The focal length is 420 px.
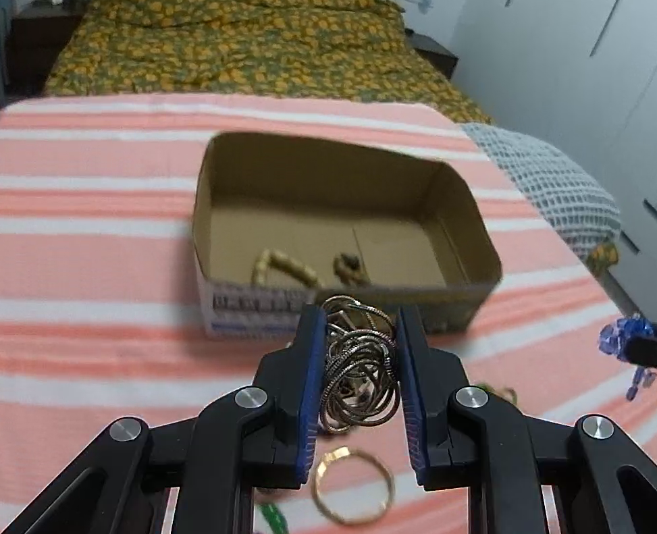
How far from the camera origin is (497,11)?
7.262 ft

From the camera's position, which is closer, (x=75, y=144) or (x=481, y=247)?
(x=481, y=247)

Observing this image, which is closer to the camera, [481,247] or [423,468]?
[423,468]

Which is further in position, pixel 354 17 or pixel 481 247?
pixel 354 17

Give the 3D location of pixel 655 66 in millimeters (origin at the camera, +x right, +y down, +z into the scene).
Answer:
(1567, -906, 1357)

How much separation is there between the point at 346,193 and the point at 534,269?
29.4 centimetres

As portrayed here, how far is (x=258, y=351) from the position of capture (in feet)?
1.218

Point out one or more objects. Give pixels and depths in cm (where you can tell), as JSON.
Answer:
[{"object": "open brown cardboard box", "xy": [341, 231], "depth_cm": 50.2}, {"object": "plain gold bangle", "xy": [352, 487]}, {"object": "pale beige bead bracelet", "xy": [287, 268]}]

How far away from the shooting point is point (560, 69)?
74.59 inches

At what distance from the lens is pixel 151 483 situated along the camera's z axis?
7.1 cm

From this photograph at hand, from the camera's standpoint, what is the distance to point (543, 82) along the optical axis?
79.42 inches

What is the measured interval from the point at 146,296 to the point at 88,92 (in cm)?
104.8

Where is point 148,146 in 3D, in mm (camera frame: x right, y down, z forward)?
(-252, -160, 524)

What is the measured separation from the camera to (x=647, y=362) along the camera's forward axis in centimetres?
18.7

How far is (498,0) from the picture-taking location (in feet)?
7.149

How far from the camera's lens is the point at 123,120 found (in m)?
0.549

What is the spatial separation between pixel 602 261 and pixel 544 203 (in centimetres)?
45.5

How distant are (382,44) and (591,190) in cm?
148.4
